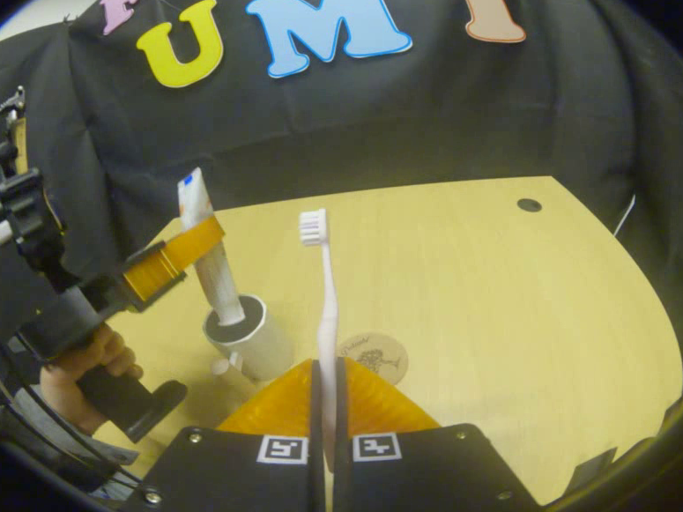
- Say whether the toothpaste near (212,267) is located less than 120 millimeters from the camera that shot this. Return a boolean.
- false
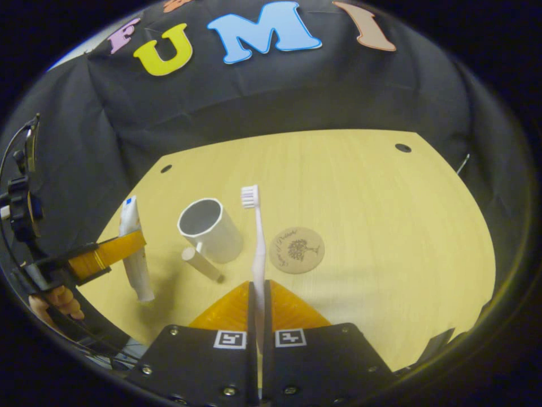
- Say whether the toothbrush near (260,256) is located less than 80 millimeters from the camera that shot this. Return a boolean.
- false
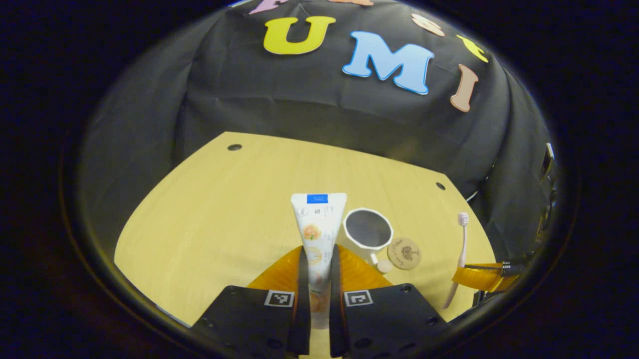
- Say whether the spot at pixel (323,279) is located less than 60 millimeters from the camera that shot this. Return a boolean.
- false
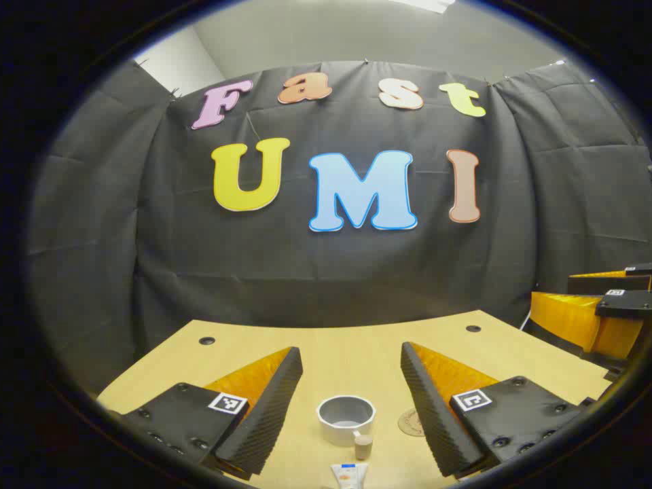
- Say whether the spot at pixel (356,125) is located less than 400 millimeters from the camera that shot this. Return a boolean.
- false
